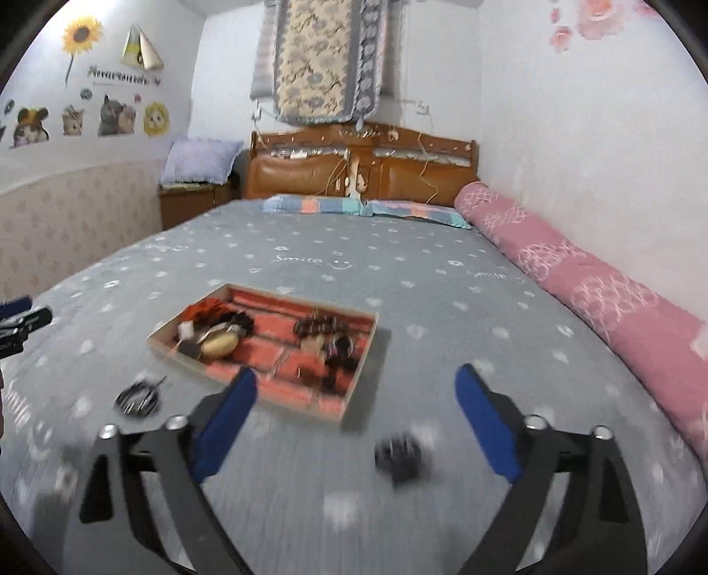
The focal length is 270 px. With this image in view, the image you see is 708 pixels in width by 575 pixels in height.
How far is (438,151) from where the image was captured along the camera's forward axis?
182.5 centimetres

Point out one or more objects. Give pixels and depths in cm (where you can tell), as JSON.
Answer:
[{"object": "tray", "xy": [325, 404]}, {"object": "orange scrunchie", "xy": [206, 308], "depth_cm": 40.3}, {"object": "black scrunchie", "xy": [239, 321], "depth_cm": 43.7}, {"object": "brown bead bracelet", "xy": [317, 326]}]

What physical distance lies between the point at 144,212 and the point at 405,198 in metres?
1.998

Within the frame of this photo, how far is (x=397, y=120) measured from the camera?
1.775 metres

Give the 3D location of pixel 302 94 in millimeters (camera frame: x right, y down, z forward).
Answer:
(-392, -1484, 1652)

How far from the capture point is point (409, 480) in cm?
22.5

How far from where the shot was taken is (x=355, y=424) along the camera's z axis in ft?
0.971

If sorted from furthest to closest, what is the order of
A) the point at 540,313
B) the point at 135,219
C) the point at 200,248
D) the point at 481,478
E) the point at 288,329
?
the point at 135,219, the point at 200,248, the point at 540,313, the point at 288,329, the point at 481,478

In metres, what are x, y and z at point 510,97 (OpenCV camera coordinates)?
(0.969, -1.197, 1.167)

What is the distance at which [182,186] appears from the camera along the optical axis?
165.0 cm

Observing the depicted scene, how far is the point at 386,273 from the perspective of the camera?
749 mm

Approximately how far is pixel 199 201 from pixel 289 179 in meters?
0.703

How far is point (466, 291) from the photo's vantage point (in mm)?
668

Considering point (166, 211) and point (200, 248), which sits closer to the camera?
point (200, 248)

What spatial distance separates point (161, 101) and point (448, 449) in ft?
8.631

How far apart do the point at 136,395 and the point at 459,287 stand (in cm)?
73.2

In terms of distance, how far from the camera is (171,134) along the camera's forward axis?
1.645m

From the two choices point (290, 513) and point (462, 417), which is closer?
point (290, 513)
